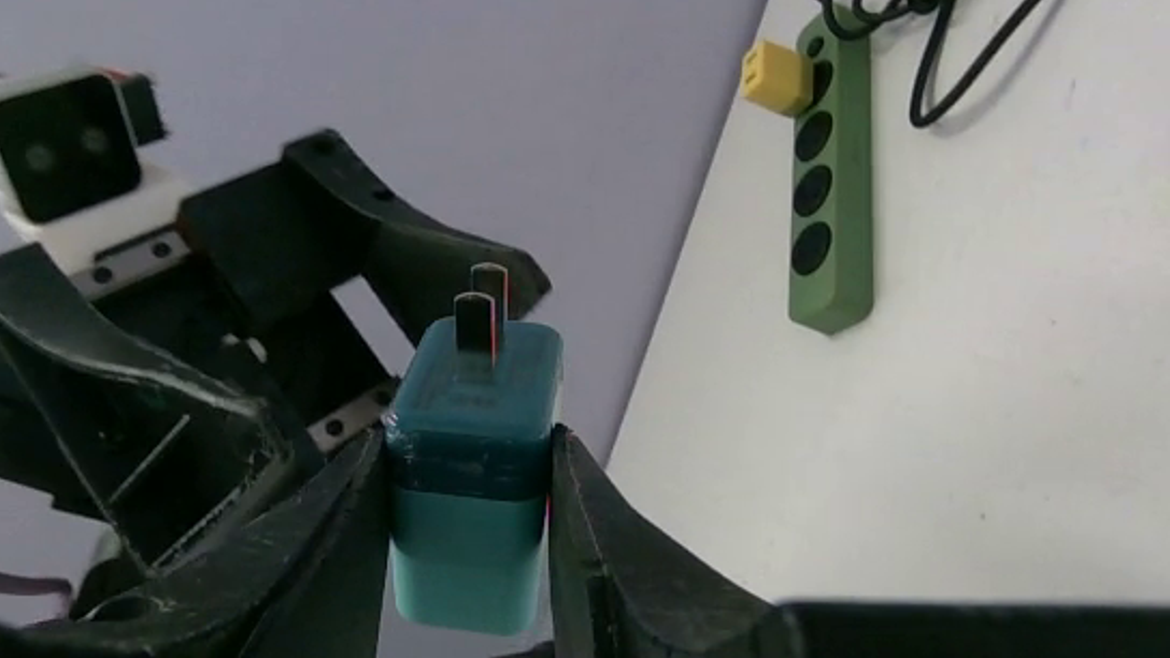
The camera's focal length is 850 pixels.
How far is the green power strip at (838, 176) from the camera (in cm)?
55.5
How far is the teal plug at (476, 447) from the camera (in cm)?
13.6
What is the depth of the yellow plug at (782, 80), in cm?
59.4
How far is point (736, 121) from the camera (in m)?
0.756
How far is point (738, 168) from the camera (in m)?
0.729
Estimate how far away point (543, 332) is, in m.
0.158
